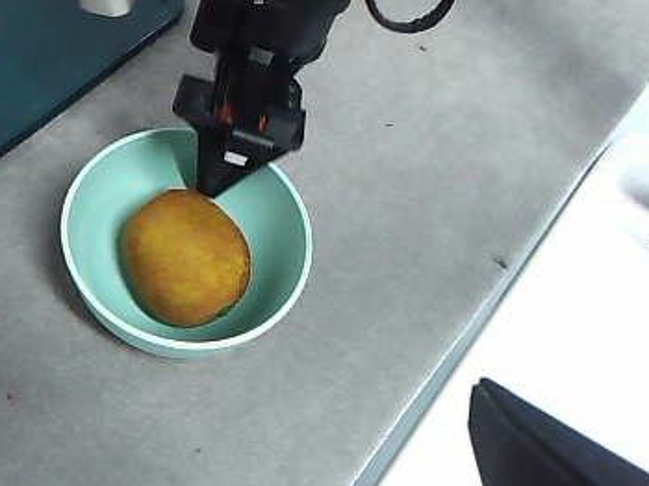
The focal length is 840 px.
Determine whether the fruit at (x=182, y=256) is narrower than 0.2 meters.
yep
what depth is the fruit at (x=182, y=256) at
40.7 centimeters
